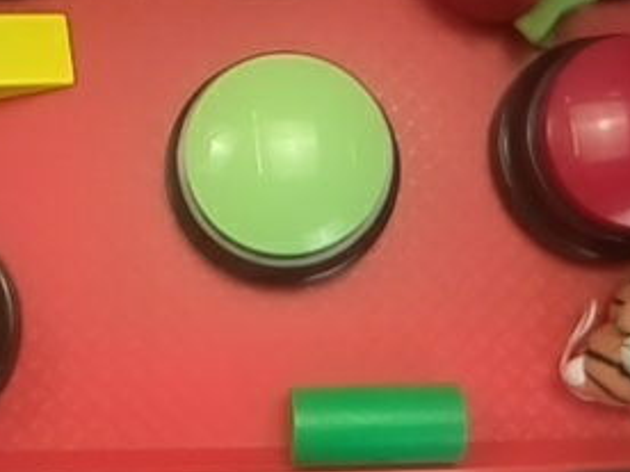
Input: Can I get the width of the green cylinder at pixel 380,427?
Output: 3 centimetres.
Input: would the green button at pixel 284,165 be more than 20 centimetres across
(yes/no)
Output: No.
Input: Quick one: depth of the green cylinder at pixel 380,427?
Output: 26 centimetres.
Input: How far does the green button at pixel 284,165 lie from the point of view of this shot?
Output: 26 centimetres.
